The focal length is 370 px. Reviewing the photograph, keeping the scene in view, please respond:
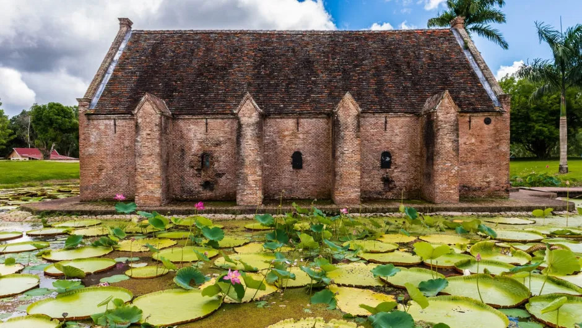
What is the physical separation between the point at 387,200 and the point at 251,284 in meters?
11.7

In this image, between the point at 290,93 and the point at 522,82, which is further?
the point at 522,82

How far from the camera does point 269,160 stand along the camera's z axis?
1595 centimetres

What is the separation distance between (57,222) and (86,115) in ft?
18.3

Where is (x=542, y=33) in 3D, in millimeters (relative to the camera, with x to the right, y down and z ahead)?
(16674, -8635, 24359)

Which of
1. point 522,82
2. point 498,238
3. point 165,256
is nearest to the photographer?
point 165,256

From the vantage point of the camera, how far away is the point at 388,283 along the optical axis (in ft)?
19.2

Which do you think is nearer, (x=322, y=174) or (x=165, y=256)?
(x=165, y=256)

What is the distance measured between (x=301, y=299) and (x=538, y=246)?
5.25 metres

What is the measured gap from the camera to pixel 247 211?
13617 mm

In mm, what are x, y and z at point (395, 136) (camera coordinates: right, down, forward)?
(4522, -1194, 15938)

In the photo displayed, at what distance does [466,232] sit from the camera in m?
9.16

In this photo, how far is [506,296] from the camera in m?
5.15

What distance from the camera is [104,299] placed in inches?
201

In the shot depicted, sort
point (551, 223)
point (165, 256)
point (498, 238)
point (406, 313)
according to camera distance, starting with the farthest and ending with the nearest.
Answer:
point (551, 223) > point (498, 238) > point (165, 256) > point (406, 313)

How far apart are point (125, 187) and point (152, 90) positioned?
4401 millimetres

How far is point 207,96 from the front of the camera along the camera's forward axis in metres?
16.0

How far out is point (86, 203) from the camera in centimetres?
1504

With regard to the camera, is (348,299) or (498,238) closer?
(348,299)

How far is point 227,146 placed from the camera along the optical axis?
1583 centimetres

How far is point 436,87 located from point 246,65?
8736 mm

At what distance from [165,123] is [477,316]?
13.2 meters

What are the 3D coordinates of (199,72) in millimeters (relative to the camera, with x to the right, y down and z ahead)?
(-4239, -4211, 16953)
